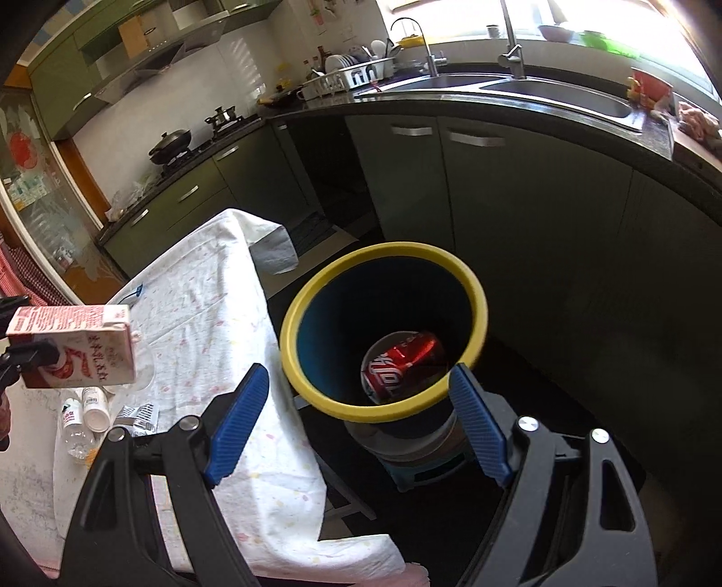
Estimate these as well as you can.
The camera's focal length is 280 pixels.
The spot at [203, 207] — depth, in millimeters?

1392 mm

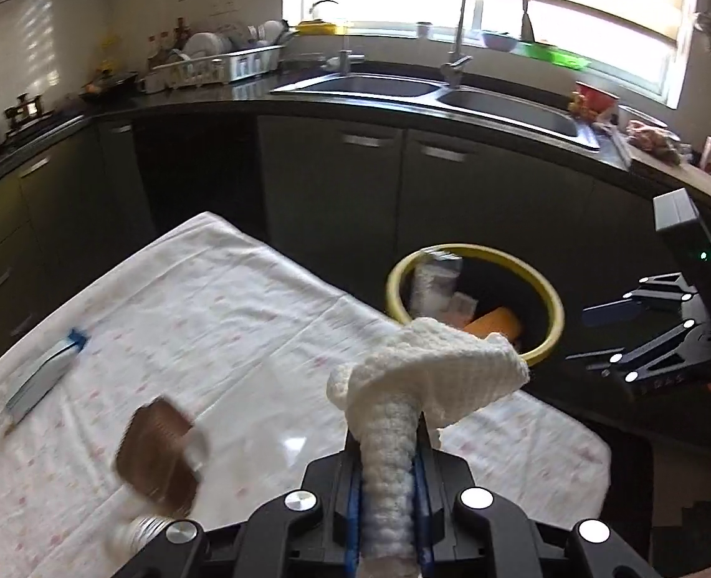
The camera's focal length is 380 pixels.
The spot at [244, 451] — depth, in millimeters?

260 mm

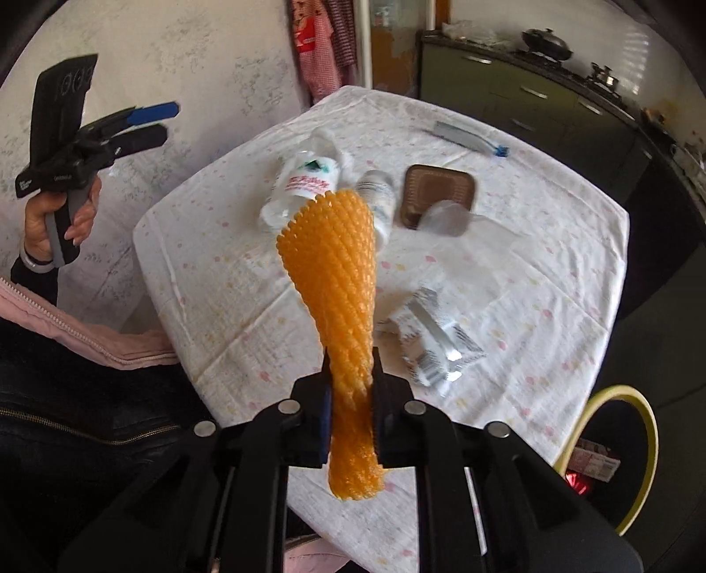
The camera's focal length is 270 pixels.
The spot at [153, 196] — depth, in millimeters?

693 mm

